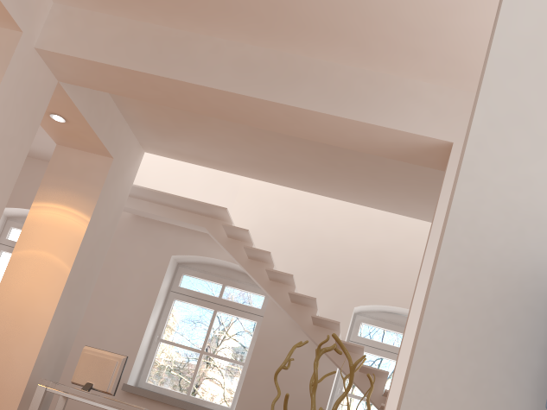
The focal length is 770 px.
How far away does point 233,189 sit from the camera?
9.53m

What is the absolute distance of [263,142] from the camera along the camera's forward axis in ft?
23.7

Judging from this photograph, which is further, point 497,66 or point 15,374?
point 15,374

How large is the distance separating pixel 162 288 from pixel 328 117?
4520 mm

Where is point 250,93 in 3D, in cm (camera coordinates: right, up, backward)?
(-17, 79, -548)

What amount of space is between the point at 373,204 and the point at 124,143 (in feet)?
8.59

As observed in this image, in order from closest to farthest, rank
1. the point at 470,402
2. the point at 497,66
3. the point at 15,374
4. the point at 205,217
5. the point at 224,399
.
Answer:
the point at 470,402 < the point at 497,66 < the point at 15,374 < the point at 205,217 < the point at 224,399

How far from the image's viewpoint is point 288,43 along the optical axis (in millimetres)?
5449

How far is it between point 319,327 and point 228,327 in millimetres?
3163

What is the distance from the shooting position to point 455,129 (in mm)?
5230

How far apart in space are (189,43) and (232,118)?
65 cm

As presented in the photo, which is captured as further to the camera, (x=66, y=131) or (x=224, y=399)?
(x=224, y=399)

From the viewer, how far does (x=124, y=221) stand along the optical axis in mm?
9522

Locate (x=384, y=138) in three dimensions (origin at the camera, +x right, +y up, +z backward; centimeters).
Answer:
(78, 47, -546)

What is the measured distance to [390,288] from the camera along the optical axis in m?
8.90

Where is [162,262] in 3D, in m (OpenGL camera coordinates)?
(-1.35, -0.70, -9.28)

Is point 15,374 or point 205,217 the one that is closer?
point 15,374

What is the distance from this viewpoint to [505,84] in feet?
8.56

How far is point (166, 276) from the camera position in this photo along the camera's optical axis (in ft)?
30.5

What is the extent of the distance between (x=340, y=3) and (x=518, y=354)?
307 cm

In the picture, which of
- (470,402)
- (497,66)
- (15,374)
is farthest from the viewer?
(15,374)

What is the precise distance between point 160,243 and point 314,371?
711 centimetres

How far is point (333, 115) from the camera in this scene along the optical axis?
5.36 metres
